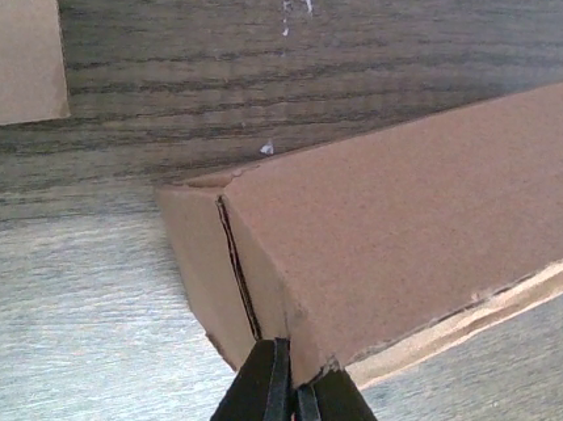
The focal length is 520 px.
Question: in gripper frame, up/down to the box seen at (354,248), in inches?
Answer: In the tool frame, the up-or-down offset from the tool line to the box seen at (354,248) is 0.7 inches up.

Question: How far forward is the box seen at (354,248), measured from the fingertips along where the gripper points, in inches?
Answer: The along-axis distance from the fingertips to the box seen at (354,248) works out to 0.5 inches.

Question: What lateral offset do the fingertips have to make up to be aligned with the box seen at (354,248), in inches?
Answer: Measured left/right from the fingertips, the box seen at (354,248) sits 0.5 inches to the right.

